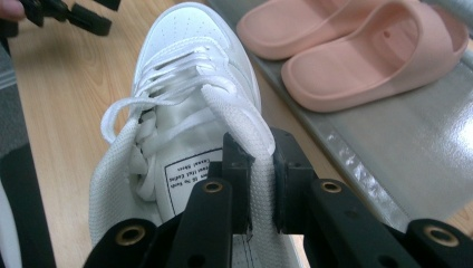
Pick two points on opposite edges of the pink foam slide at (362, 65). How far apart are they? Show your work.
Actual size ≈ 22.0 cm
Edge pixels: (295, 99), (455, 19)
Size in pixels = √((455 − 295)² + (99 − 19)²) = 179 px
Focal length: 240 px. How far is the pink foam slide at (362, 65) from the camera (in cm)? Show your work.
Depth = focal length × actual size ÷ size in pixels = 240 × 22.0 ÷ 179 = 29.5 cm
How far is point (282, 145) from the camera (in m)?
0.09
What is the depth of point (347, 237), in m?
0.05
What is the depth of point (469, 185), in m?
0.26
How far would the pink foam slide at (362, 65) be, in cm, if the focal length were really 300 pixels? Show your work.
Depth = focal length × actual size ÷ size in pixels = 300 × 22.0 ÷ 179 = 36.9 cm
